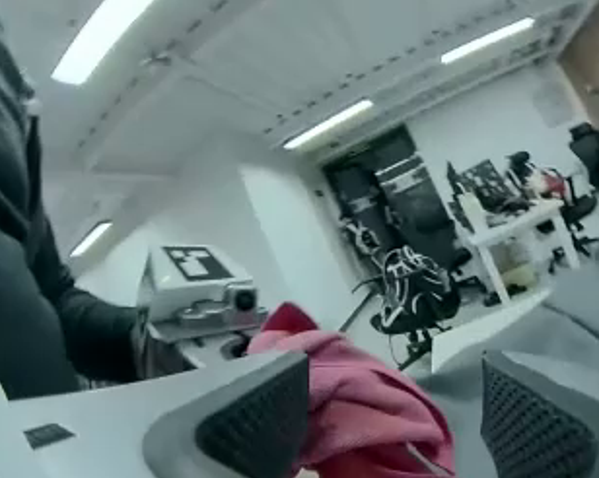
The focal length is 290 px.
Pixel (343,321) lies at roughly 3.98 m from the camera.
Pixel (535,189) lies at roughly 1.98 m from the camera.
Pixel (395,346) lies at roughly 2.60 m from the camera.
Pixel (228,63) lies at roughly 2.46 m from the camera.
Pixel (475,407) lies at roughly 0.24 m from the camera.
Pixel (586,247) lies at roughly 1.88 m from the camera.
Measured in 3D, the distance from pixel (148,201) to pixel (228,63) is 2.51 m.
